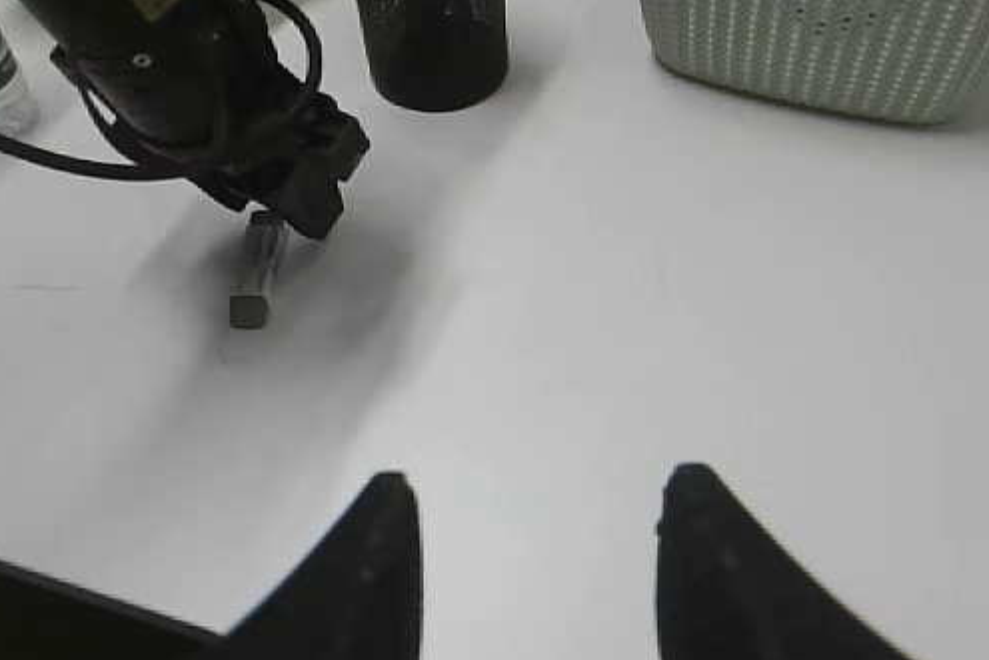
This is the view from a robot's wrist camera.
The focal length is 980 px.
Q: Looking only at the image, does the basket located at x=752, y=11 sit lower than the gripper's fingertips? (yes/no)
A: No
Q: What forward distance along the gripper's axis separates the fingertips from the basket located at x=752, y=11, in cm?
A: About 39.2cm
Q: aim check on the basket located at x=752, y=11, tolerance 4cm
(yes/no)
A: No
